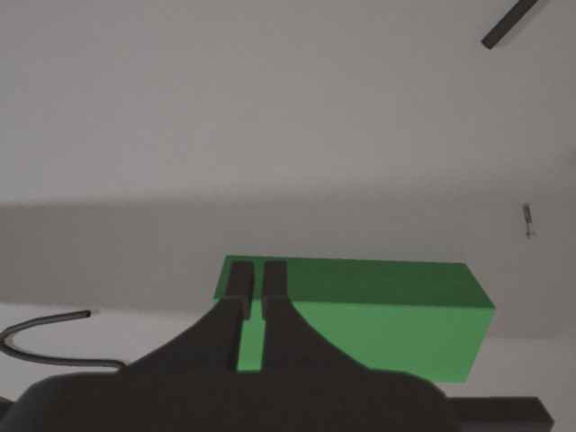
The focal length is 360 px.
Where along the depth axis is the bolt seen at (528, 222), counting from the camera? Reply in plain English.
About 7.8 inches.

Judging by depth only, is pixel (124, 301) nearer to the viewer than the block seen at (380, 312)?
no

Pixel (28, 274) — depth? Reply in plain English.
It's roughly 9.0 inches from the lens.

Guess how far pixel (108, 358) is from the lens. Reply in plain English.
Roughly 10.4 inches from the viewpoint.

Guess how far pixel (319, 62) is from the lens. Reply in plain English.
Looks like 6.4 inches.

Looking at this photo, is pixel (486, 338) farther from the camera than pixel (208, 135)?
yes

